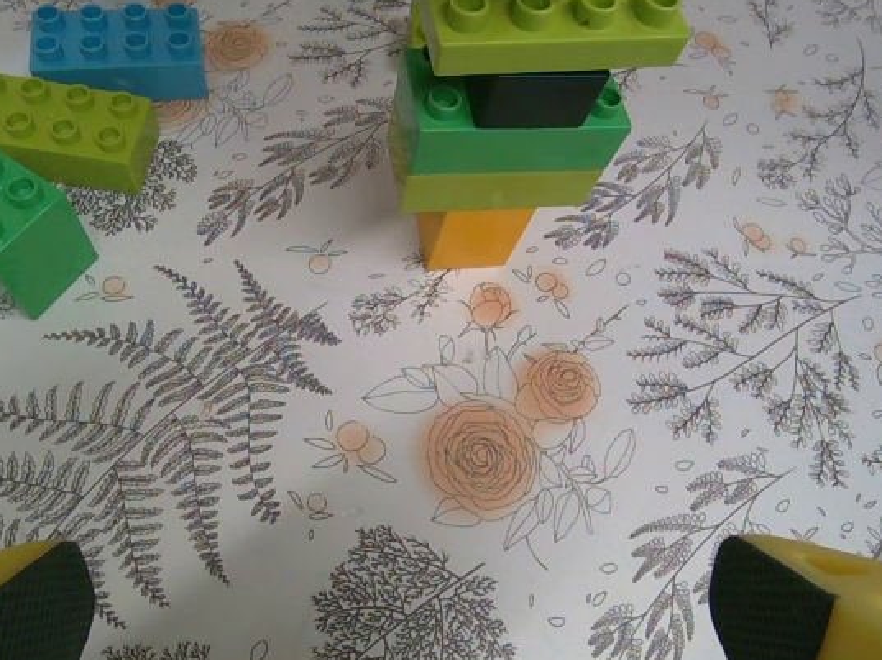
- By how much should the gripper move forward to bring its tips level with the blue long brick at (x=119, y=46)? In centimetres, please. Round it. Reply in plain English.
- The approach-axis offset between the TCP and the blue long brick at (x=119, y=46) is 20cm.
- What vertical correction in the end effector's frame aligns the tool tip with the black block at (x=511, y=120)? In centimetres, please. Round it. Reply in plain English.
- The up/down move of the end effector in its own frame that lines it up with the black block at (x=511, y=120) is 5cm up.
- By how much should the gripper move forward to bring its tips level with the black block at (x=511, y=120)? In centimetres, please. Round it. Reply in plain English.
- The approach-axis offset between the TCP and the black block at (x=511, y=120) is 11cm.
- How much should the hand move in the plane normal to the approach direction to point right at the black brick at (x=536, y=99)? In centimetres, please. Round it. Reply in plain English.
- To center the black brick at (x=536, y=99) on the tool axis, the gripper moves 4cm to the right and 5cm up.
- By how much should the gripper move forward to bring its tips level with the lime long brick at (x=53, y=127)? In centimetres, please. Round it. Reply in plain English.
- The approach-axis offset between the TCP and the lime long brick at (x=53, y=127) is 16cm.
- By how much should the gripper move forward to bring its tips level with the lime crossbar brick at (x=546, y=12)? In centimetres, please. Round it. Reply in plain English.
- The approach-axis offset between the TCP and the lime crossbar brick at (x=546, y=12) is 10cm.
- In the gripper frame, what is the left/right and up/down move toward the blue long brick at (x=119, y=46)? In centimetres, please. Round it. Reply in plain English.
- To line the gripper up with the blue long brick at (x=119, y=46) in its own frame, it should move 11cm to the left and 6cm up.
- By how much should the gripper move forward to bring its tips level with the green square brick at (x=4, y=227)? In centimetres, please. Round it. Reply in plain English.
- The approach-axis offset between the TCP and the green square brick at (x=4, y=227) is 11cm.
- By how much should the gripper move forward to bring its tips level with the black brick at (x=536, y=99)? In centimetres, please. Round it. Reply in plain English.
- The approach-axis offset between the TCP and the black brick at (x=536, y=99) is 11cm.
